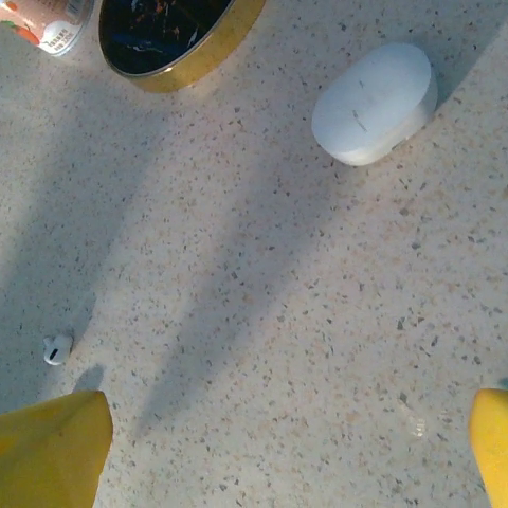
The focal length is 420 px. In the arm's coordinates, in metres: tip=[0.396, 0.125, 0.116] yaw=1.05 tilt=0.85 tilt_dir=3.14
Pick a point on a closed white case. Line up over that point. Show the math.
Closed white case: at (375, 104)
Going straight down, the gripper lands at: (405, 388)
Error right in the picture ~ 0.004 m
Error up in the picture ~ 0.122 m
Picture right, in the arm's axes = (cos(yaw), sin(yaw)) = (cos(1.05), sin(1.05)) = (0.498, 0.867)
Picture up, in the arm's axes = (-sin(yaw), cos(yaw)) = (-0.867, 0.498)
Move = error right * picture right + error up * picture up = 0.004 * (0.498, 0.867) + 0.122 * (-0.867, 0.498) = (-0.104, 0.064) m
Goal = tip + move = (0.396, 0.125) + (-0.104, 0.064) = (0.292, 0.189) m
Distance to move = sqrt((-0.104)**2 + 0.064**2) = 0.122 m
Lined up to begin with (within 0.02 m)? 0.122 >= 0.02, so no
